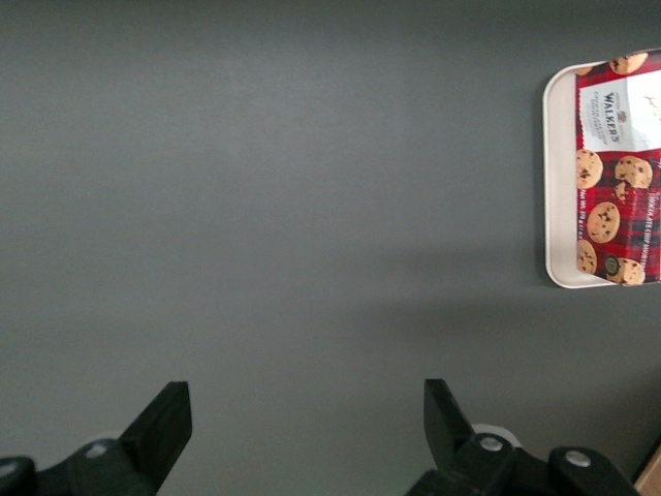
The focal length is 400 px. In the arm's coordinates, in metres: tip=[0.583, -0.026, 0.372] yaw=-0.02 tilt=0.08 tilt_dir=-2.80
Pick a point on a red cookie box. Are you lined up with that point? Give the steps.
Red cookie box: at (618, 184)
Where the gripper would land: (344, 239)
Error right in the picture: about 0.297 m
Error up in the picture: about 0.070 m
Picture right, in the arm's axes = (cos(yaw), sin(yaw)) = (cos(-0.02), sin(-0.02)) = (1.000, -0.020)
Picture up, in the arm's axes = (-sin(yaw), cos(yaw)) = (0.020, 1.000)
Move = error right * picture right + error up * picture up = 0.297 * (1.000, -0.020) + 0.070 * (0.020, 1.000) = (0.298, 0.064) m
Target = tip + move = (0.583, -0.026) + (0.298, 0.064) = (0.881, 0.038) m
Distance to move = sqrt(0.298^2 + 0.064^2) = 0.305 m
Lined up (within 0.02 m)? 0.305 >= 0.02, so no
